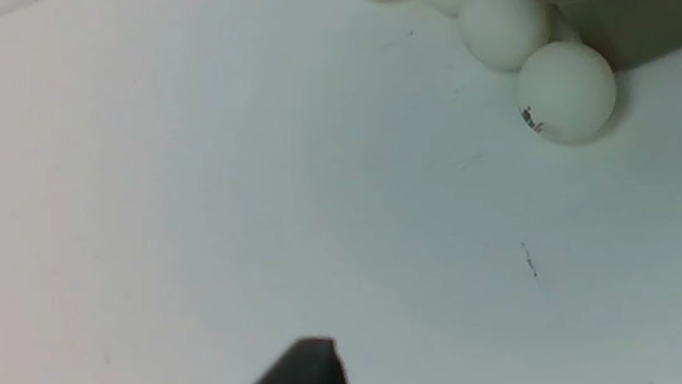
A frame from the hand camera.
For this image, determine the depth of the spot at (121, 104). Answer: 53.0 cm
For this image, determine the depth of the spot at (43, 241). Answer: 49.6 cm
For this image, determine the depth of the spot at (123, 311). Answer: 46.3 cm
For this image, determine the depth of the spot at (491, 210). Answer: 44.0 cm
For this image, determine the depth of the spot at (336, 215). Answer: 46.0 cm
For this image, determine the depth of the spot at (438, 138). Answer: 46.8 cm
